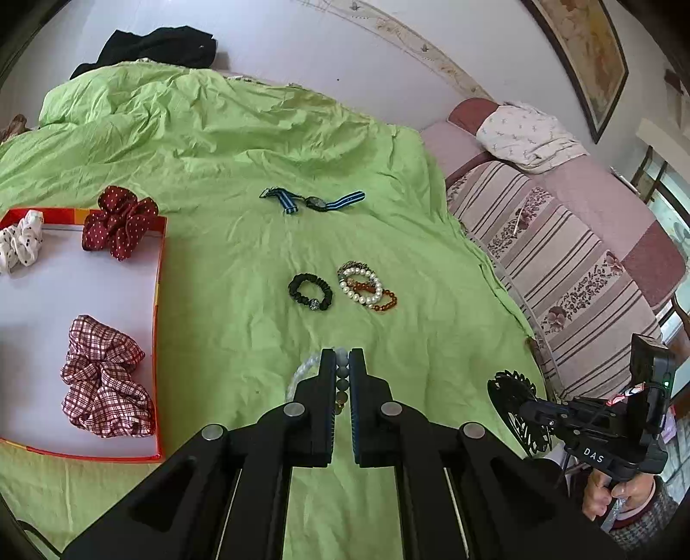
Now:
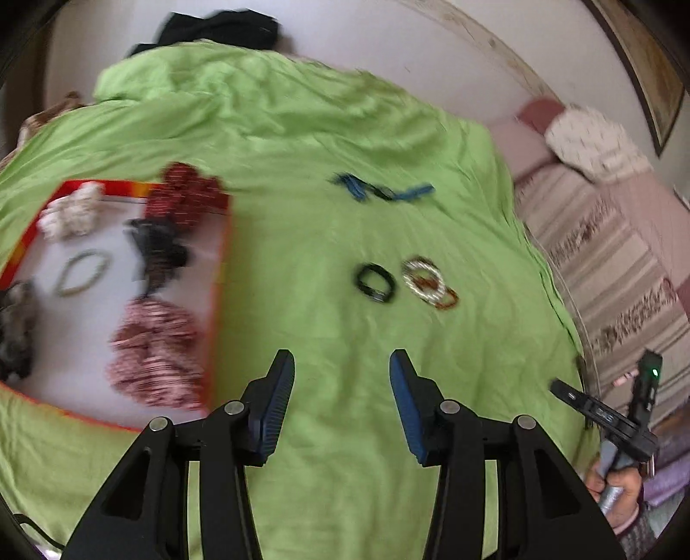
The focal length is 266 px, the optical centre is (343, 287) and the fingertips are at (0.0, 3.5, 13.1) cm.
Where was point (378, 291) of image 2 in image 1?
[315, 300]
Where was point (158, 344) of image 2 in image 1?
[105, 374]
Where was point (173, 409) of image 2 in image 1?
[129, 437]
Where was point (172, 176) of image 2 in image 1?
[106, 201]
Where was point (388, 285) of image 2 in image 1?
[324, 293]
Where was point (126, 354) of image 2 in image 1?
[78, 387]
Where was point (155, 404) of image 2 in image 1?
[111, 434]
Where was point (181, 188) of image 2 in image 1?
[115, 213]
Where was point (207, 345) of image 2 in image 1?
[151, 370]
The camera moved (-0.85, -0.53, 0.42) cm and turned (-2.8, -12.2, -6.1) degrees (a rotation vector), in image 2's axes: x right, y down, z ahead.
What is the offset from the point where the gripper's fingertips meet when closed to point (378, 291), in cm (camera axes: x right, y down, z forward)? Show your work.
Match in image 1: (315, 300)
Lens distortion: small
Corrected for the turn = (315, 300) rotated by (2.8, 12.2, 6.1) degrees = (371, 287)
Shift in x = 371 - 378 = -7 px, too small to triangulate
Estimated depth: about 31.0 cm
Right of the camera = (x - centre x) * depth / focal length = (378 - 343) * 31.0 / 266 = 4.1 cm
Down from the camera = (y - centre y) * depth / focal length = (291 - 287) * 31.0 / 266 = 0.5 cm
Offset = (right, down, depth) - fingertips = (4.1, 0.5, 31.0) - (0.0, 3.5, 13.1) = (4.1, -3.0, 17.9) cm
Is that point where the fingertips would close? no
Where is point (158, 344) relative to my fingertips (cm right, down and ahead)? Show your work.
Match in image 1: (105, 374)
Lens distortion: too large to triangulate
Estimated depth: about 14.8 cm
Right of the camera: about -12.9 cm
Down from the camera: about 3.9 cm
Offset = (right, down, depth) - fingertips = (-12.9, 3.9, 14.8) - (0.0, 3.5, 13.1) = (-12.9, 0.4, 1.7) cm
Is that point where the fingertips would close? no
